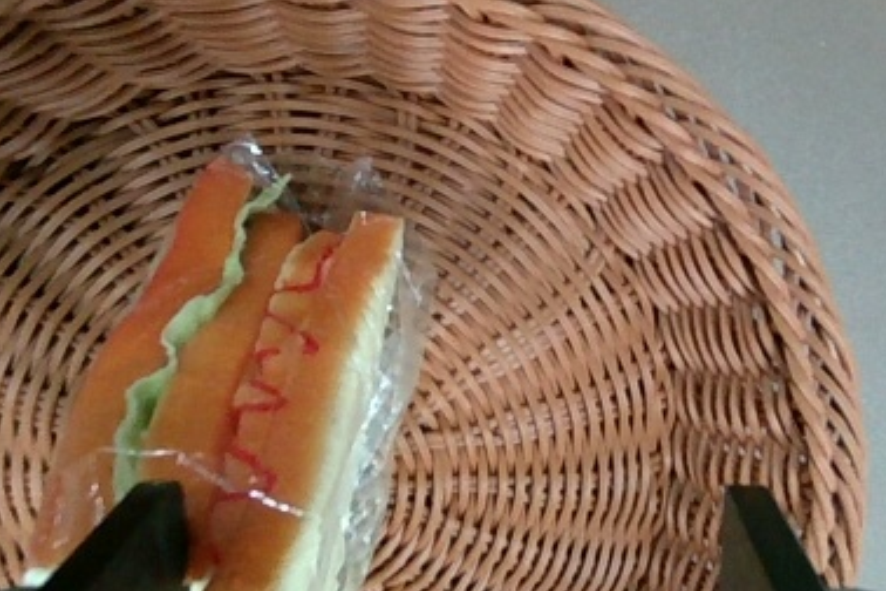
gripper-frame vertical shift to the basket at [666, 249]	Up by 2.9 cm.
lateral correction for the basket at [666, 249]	Right by 4.9 cm.
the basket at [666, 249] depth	24.2 cm.
